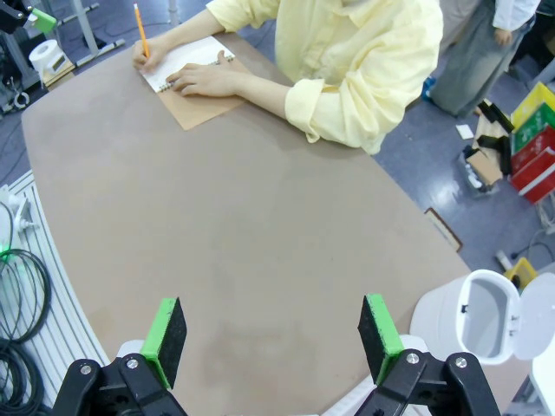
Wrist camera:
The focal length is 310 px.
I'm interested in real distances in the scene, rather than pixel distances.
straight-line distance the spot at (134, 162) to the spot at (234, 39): 43 cm
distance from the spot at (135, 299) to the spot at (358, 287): 36 cm
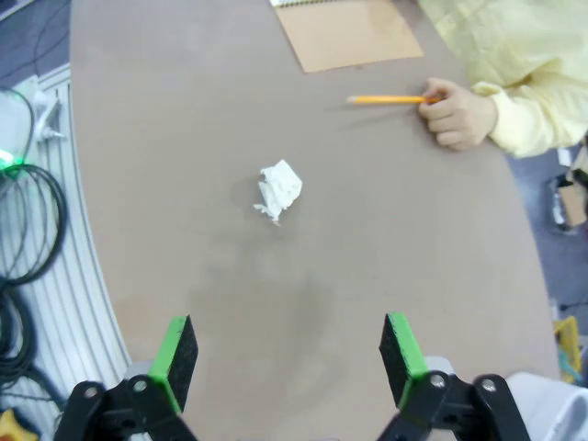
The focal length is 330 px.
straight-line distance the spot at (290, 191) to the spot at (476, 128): 27 cm
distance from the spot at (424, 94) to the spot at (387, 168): 14 cm
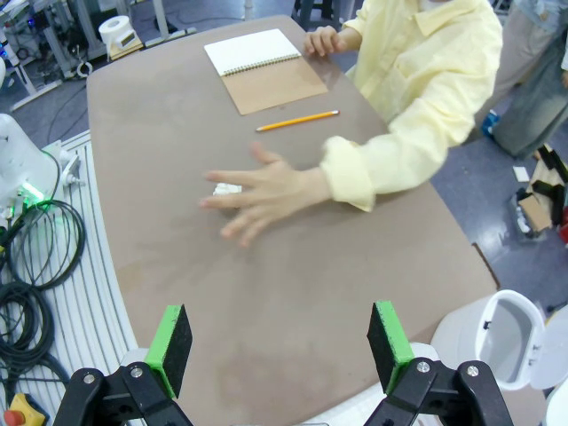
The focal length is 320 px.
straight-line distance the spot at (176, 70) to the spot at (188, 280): 51 cm
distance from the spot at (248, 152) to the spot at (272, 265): 22 cm
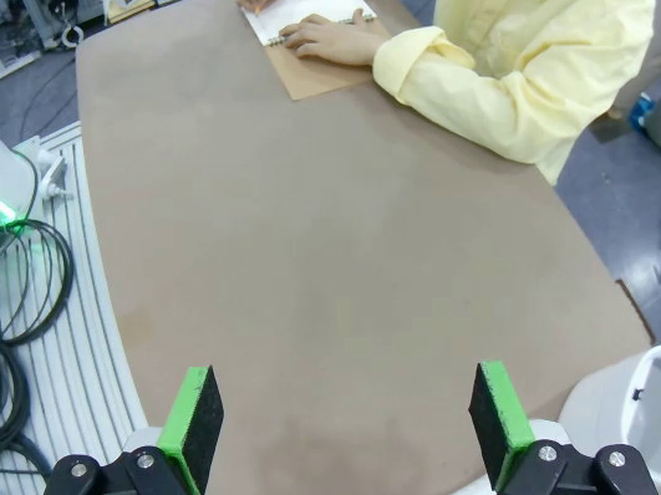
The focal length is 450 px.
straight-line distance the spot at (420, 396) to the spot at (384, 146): 33 cm
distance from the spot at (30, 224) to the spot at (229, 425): 53 cm
